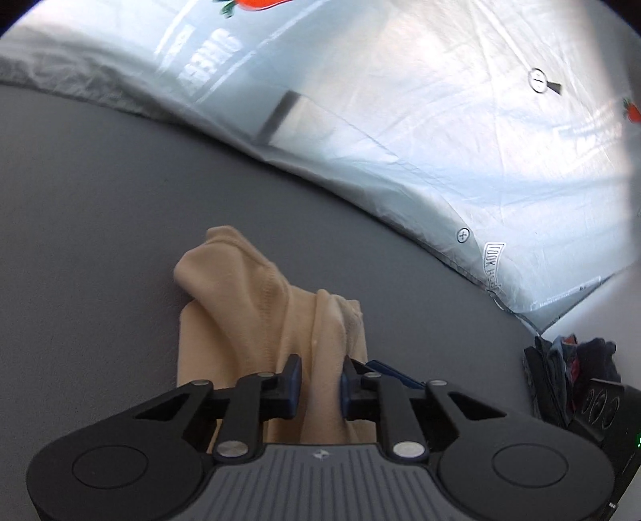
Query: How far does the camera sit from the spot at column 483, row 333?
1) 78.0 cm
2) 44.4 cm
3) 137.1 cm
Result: 2)
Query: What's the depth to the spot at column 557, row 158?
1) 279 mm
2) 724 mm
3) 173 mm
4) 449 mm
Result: 1)
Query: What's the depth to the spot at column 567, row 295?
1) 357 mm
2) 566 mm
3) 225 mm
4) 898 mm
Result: 2)
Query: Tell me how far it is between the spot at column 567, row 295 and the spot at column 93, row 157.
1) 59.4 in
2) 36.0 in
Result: 2)
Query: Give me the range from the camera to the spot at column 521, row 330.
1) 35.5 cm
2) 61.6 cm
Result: 2)
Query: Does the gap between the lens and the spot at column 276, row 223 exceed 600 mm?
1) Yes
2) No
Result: 2)
